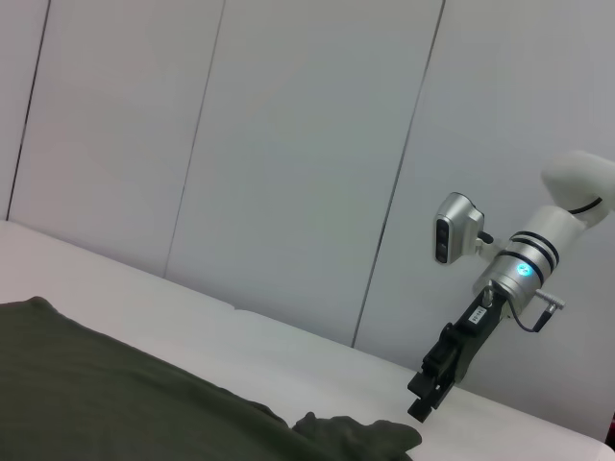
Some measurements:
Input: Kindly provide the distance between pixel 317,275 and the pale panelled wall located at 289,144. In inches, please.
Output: about 8.9 inches
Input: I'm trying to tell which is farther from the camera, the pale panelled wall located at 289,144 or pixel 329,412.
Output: the pale panelled wall located at 289,144
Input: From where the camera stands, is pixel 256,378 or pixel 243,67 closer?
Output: pixel 256,378
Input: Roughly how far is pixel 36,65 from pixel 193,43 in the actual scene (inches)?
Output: about 13.5 inches
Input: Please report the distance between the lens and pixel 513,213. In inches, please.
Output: about 34.1 inches
